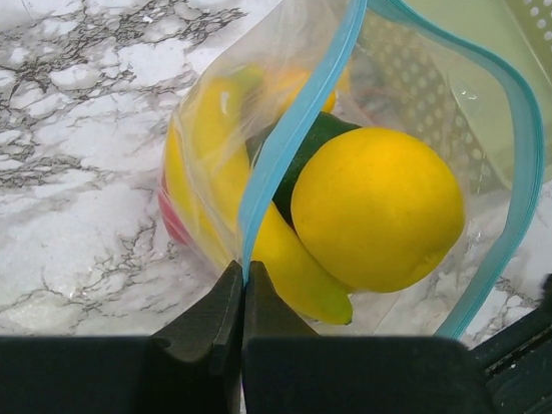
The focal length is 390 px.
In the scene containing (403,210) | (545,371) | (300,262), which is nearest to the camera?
(403,210)

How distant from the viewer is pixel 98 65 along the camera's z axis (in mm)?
338

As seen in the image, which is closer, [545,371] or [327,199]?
[327,199]

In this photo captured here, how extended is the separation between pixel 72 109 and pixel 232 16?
170 millimetres

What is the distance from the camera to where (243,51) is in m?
0.365

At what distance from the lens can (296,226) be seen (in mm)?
187

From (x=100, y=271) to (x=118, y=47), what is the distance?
0.640 feet

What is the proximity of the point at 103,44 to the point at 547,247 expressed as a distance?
469mm

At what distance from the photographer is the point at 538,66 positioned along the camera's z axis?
441 millimetres

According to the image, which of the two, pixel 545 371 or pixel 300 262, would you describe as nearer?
pixel 300 262

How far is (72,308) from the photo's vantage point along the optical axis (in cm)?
29.6

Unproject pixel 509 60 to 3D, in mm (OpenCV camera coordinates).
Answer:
(254, -159, 435)

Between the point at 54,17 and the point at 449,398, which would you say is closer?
the point at 449,398

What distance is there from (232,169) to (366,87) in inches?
9.51

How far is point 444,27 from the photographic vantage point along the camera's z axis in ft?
1.407

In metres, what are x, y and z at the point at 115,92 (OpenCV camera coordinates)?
(-0.138, -0.098, 0.336)

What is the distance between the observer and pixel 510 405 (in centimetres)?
36.1

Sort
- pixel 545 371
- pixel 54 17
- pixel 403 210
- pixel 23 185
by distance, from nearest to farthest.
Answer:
pixel 403 210 → pixel 23 185 → pixel 54 17 → pixel 545 371

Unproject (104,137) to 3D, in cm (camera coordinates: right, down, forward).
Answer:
(-14.4, -5.8, 32.7)

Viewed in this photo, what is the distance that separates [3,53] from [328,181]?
0.315 meters

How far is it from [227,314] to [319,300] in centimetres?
10.9

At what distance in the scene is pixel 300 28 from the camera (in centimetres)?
38.0

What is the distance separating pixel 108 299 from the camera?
11.95 inches
